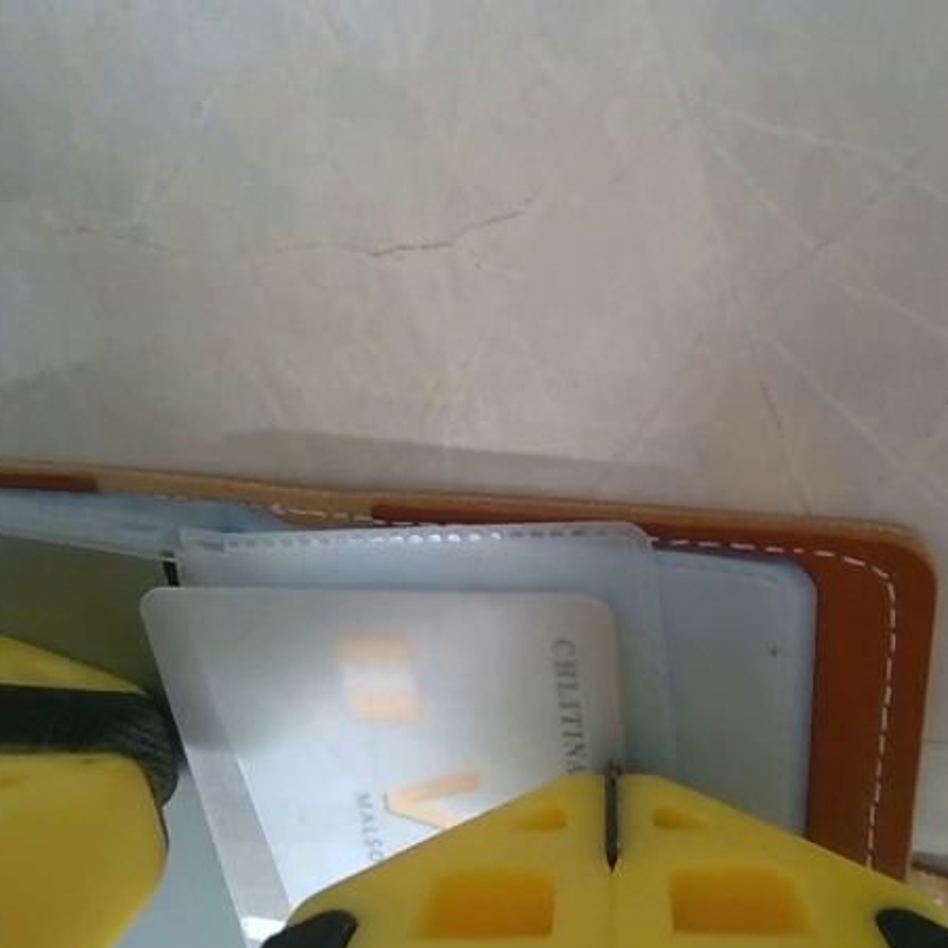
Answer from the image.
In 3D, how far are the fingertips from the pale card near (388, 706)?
About 2.8 centimeters.

